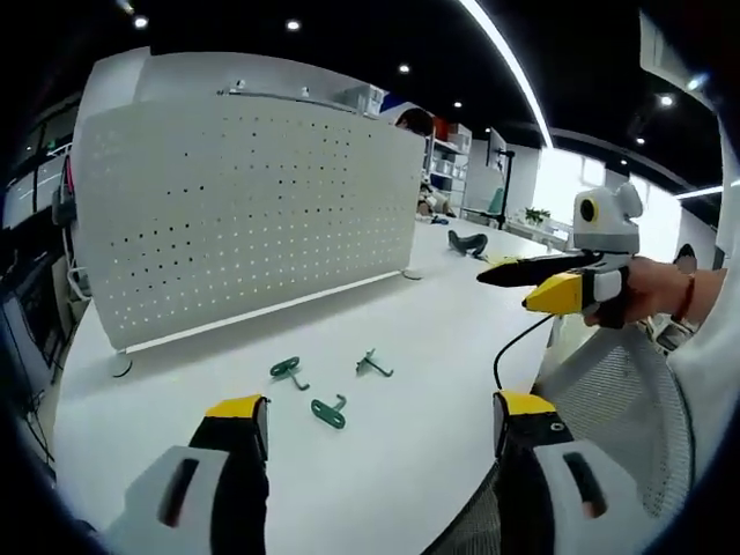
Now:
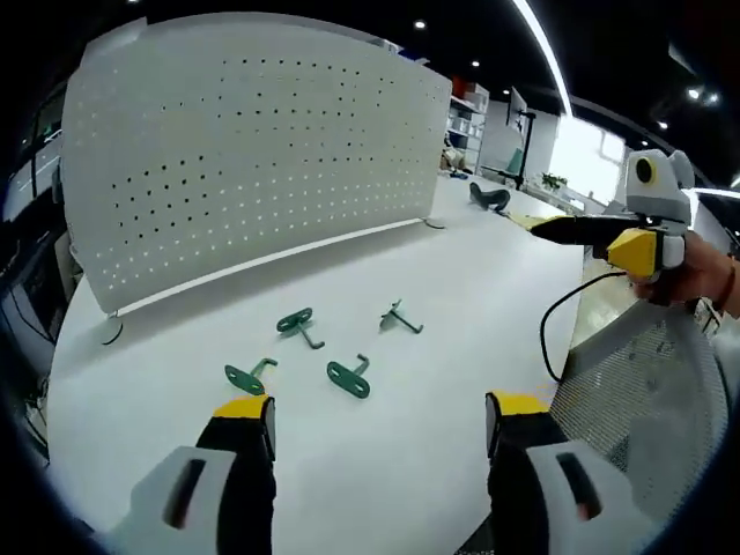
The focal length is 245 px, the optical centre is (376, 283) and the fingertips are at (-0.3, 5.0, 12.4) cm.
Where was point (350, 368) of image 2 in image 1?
[330, 405]
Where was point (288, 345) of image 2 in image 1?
[279, 386]
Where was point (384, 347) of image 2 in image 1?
[360, 389]
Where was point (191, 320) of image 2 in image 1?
[195, 363]
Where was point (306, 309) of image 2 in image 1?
[294, 357]
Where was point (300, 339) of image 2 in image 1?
[289, 382]
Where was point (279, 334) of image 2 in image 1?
[272, 378]
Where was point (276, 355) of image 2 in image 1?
[270, 394]
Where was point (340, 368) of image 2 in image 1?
[322, 405]
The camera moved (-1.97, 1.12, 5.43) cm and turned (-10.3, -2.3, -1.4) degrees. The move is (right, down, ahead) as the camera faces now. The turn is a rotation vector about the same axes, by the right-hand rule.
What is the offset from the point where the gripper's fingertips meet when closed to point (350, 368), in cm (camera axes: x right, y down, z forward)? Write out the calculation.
In image 1: (330, 405)
Lens distortion: too large to triangulate
Depth ≈ 22.6 cm
Right of the camera ≈ -2.5 cm
Down from the camera ≈ 8.2 cm
Offset = (right, down, depth) − fingertips = (-2.5, 8.2, 22.6) − (-0.3, 5.0, 12.4) = (-2.2, 3.2, 10.2) cm
Is that point where the fingertips would close? no
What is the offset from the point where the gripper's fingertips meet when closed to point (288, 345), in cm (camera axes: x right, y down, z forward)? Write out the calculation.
In image 1: (279, 386)
Lens distortion: too large to triangulate
Depth ≈ 23.8 cm
Right of the camera ≈ -9.1 cm
Down from the camera ≈ 6.4 cm
Offset = (right, down, depth) − fingertips = (-9.1, 6.4, 23.8) − (-0.3, 5.0, 12.4) = (-8.8, 1.4, 11.4) cm
Is that point where the fingertips would close? no
